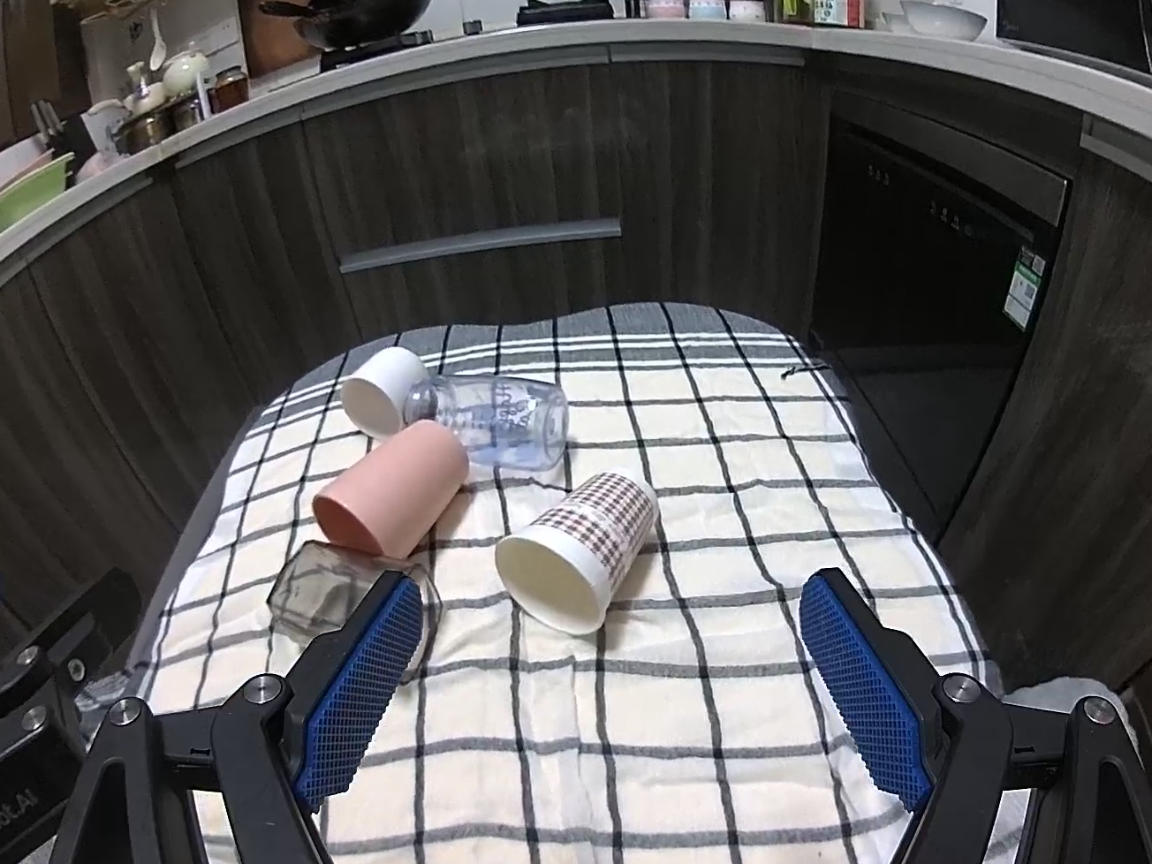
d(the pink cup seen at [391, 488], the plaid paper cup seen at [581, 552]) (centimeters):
14
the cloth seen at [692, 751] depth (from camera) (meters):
0.25
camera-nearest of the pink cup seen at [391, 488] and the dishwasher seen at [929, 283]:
pink cup
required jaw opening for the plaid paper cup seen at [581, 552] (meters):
0.06
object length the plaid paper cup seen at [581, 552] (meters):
0.10
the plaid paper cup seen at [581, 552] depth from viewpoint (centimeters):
28
